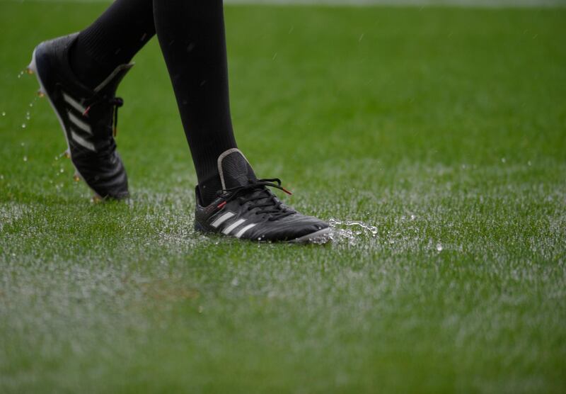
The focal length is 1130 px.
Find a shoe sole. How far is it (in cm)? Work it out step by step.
Position in the image: (46, 93)
Edge pixels: (33, 49), (95, 200)
Span in pixels = √((95 − 33)² + (200 − 49)²) = 163 px
True span ≈ 25.9 cm
Depth = focal length × true span ÷ span in pixels = 1130 × 25.9 ÷ 163 = 179.6 cm
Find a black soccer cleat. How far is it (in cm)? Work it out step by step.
Position in the image: (84, 117)
Edge pixels: (52, 40), (118, 198)
Span in pixels = √((118 − 52)² + (198 − 40)²) = 171 px
True span ≈ 27.1 cm
Depth = focal length × true span ÷ span in pixels = 1130 × 27.1 ÷ 171 = 179.1 cm
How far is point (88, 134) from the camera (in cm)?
179.6
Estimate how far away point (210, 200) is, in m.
1.589
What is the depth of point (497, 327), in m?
1.237
